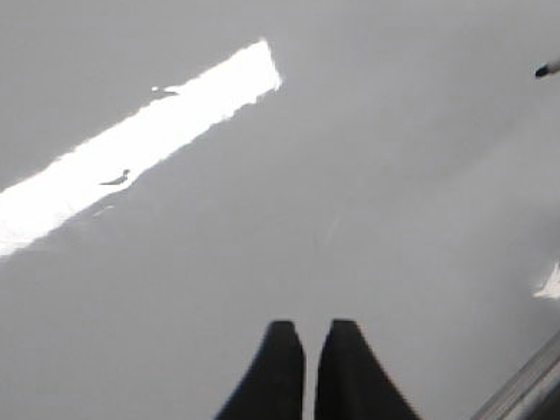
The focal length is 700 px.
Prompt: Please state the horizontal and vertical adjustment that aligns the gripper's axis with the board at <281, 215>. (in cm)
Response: left by 1.3 cm, then down by 9.2 cm

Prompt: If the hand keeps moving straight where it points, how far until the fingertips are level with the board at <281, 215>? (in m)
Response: approx. 0.269 m

